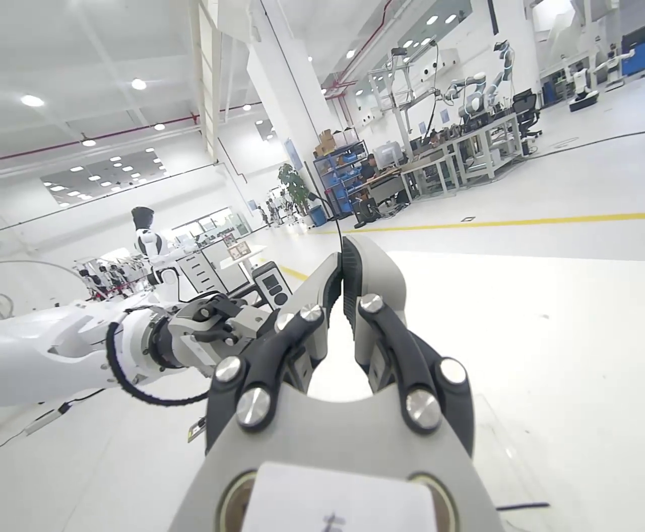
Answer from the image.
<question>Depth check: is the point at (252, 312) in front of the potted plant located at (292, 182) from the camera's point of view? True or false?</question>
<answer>true</answer>
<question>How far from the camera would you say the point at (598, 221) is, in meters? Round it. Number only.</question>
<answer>1.60</answer>
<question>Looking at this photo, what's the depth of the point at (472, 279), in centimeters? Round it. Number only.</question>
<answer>49</answer>
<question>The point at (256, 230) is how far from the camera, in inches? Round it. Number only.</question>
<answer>258</answer>
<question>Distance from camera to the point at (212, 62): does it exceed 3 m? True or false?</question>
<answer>true</answer>
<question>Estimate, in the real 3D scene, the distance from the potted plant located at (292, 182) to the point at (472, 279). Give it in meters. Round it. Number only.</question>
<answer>5.42</answer>
